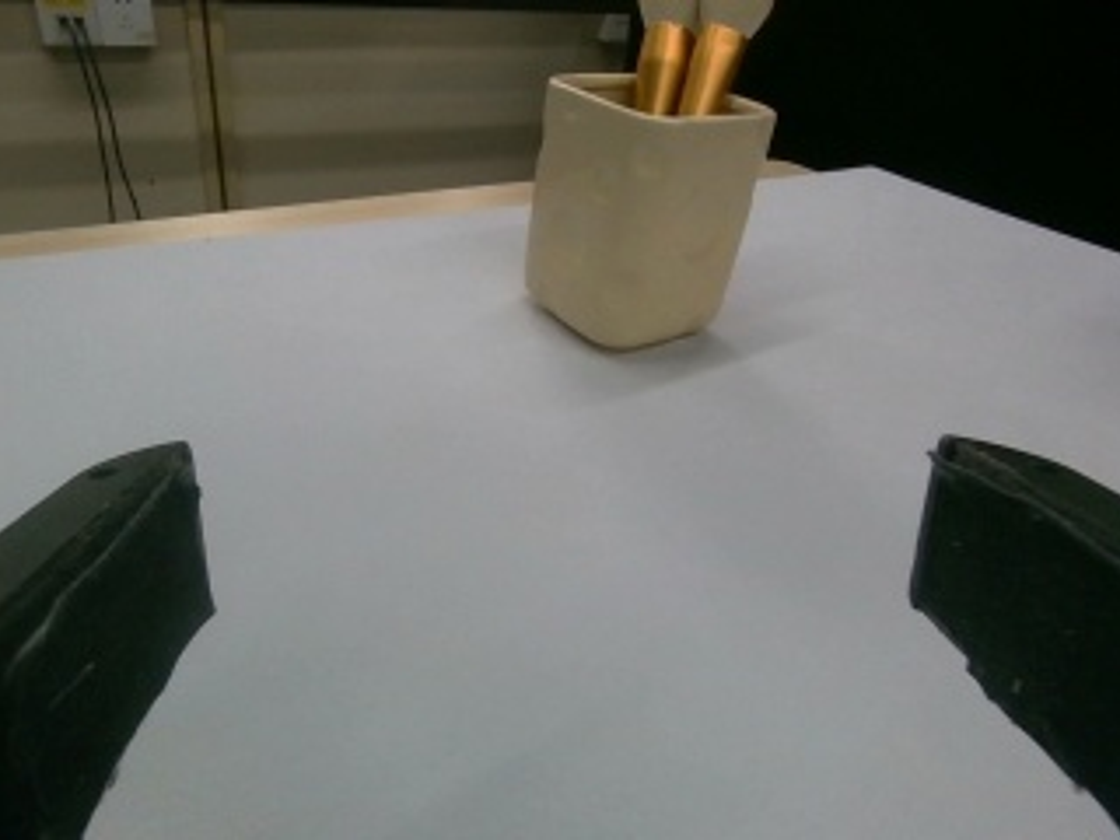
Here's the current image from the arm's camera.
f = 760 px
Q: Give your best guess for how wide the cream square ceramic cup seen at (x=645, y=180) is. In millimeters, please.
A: 94mm
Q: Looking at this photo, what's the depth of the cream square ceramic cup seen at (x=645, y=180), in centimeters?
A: 31cm
